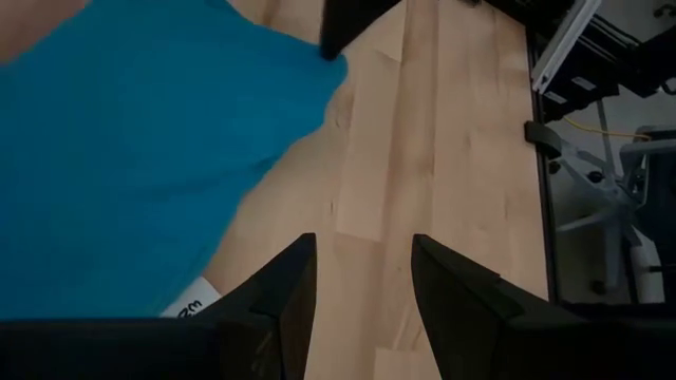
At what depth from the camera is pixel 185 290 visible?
209 millimetres

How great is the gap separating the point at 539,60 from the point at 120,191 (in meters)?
0.494

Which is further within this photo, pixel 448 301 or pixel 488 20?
pixel 488 20

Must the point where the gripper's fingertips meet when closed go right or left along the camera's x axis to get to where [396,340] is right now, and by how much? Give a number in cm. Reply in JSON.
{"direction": "right", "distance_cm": 3.2}

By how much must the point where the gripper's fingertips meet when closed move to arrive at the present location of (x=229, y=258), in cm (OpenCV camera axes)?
(-8.4, 2.4, 11.7)

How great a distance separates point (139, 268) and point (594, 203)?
83.30 inches

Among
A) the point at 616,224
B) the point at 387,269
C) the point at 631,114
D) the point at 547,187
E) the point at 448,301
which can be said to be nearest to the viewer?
the point at 448,301

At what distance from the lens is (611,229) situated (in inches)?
64.70

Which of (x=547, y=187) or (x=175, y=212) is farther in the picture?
(x=547, y=187)

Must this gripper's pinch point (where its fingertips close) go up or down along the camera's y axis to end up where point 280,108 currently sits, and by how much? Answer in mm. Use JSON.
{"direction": "up", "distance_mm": 86}

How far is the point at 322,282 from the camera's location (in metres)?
0.249

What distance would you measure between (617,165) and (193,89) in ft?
7.212

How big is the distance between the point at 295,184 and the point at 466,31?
0.310 metres

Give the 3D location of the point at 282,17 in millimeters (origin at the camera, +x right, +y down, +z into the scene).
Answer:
(-52, -157, 303)

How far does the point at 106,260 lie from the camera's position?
19.6 centimetres

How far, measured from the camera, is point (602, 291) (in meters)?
1.646

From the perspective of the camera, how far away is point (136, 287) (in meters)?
0.199

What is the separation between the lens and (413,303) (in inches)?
10.85

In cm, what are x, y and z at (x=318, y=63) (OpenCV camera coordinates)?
(-1.9, -10.9, 28.8)

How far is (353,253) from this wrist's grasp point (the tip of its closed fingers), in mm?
159

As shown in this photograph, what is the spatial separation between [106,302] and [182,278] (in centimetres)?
4.0

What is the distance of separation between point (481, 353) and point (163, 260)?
0.651 ft

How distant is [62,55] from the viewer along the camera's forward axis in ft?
0.705

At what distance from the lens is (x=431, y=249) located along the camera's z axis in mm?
94

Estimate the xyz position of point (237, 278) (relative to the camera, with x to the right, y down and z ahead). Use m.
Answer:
(-0.068, 0.056, 0.225)

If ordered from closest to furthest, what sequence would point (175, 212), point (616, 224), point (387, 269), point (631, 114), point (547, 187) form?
point (175, 212) < point (387, 269) < point (547, 187) < point (616, 224) < point (631, 114)
